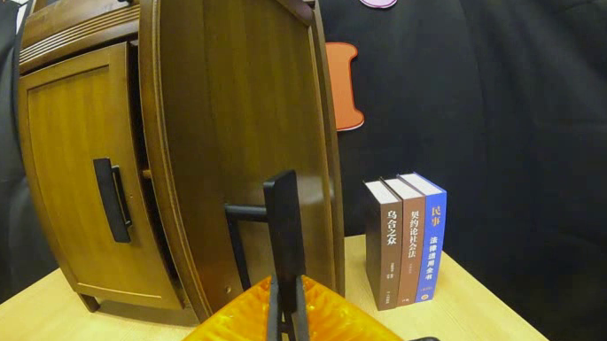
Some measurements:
Checking: how far is pixel 288,119 from my camera right now?
=> Roughly 278 millimetres
Is the camera more than 300 millimetres away from pixel 395,232?
=> Yes
Of pixel 392,115 and pixel 59,120, is the latter farther from the camera?
=> No
What's the spatial distance between pixel 101,217 and pixel 395,232?
=> Roughly 512 millimetres
How much further from the camera does pixel 494,187 appear to be than pixel 101,217?
=> Roughly 501 millimetres
Give an estimate of the distance between pixel 392,115 and pixel 59,120.
=> Roughly 927 millimetres
Pixel 494,187 is how far from pixel 293,152?
=> Roughly 952 millimetres
